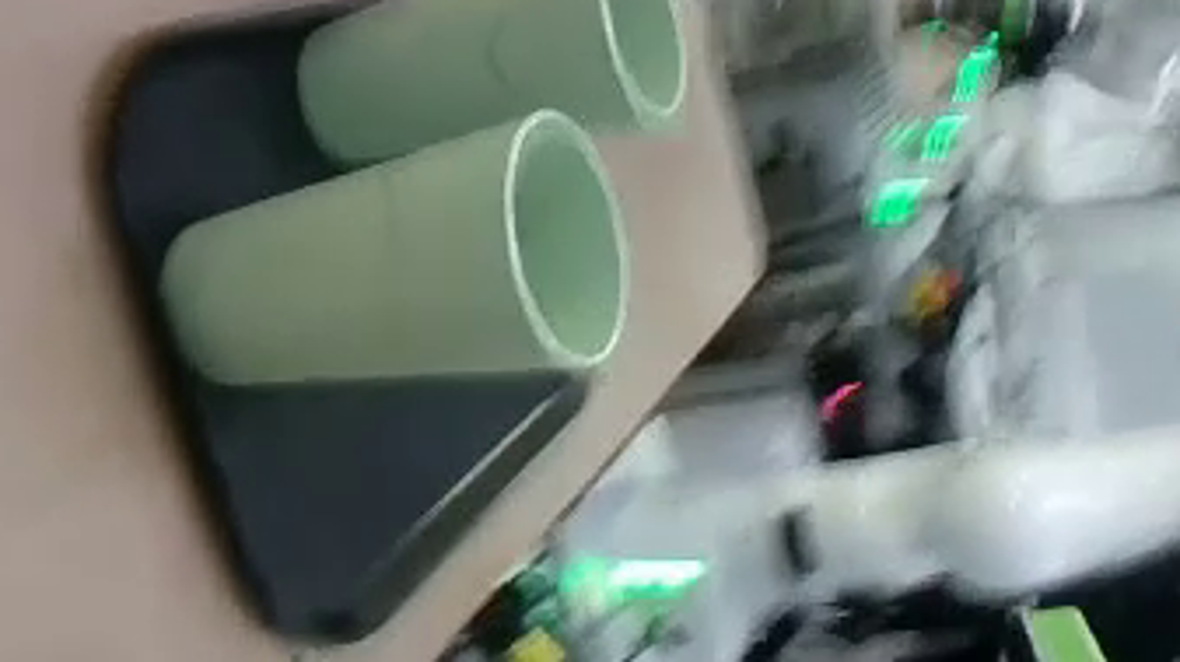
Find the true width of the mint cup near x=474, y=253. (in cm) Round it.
The mint cup near x=474, y=253: about 7 centimetres.

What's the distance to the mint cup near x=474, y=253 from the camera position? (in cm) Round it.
39 centimetres, roughly.

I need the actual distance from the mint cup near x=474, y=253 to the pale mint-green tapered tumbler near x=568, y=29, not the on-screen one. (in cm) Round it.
approx 13 centimetres

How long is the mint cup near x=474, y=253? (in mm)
I make the mint cup near x=474, y=253 about 173 millimetres.

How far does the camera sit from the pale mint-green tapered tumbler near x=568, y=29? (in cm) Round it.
49 centimetres, roughly.

